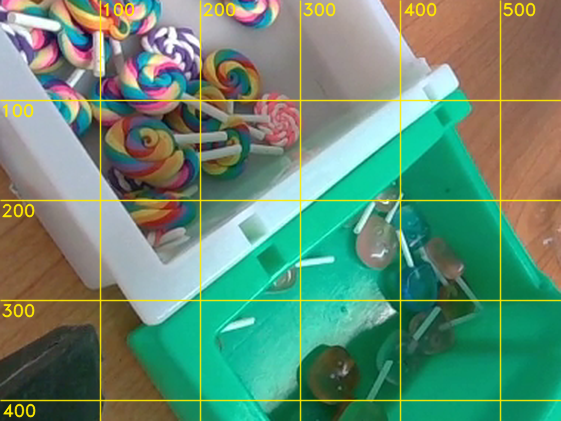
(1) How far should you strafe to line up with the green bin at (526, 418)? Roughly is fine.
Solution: 64 mm to the right.
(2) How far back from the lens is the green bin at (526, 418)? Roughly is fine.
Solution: Around 205 mm.
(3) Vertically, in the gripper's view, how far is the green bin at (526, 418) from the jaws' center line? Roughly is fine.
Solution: 100 mm down.
